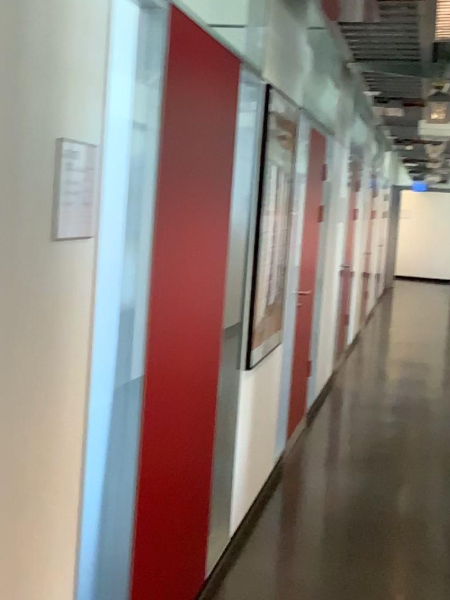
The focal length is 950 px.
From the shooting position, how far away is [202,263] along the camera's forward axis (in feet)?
10.9

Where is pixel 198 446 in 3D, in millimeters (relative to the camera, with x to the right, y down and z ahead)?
(-98, 529, 3457)

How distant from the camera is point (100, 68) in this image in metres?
2.17

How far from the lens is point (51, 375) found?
2.00 m

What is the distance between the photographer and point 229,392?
3875 mm

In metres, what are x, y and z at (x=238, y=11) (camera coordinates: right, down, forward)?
(0.06, -1.22, 3.95)

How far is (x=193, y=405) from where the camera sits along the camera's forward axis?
3326 millimetres

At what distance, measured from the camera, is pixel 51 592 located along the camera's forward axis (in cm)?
210

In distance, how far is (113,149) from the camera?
2.41m

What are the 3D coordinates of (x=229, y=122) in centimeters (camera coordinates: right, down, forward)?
(2, -65, 344)

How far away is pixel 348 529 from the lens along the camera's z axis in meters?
4.65

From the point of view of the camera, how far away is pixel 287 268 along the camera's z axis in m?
4.86
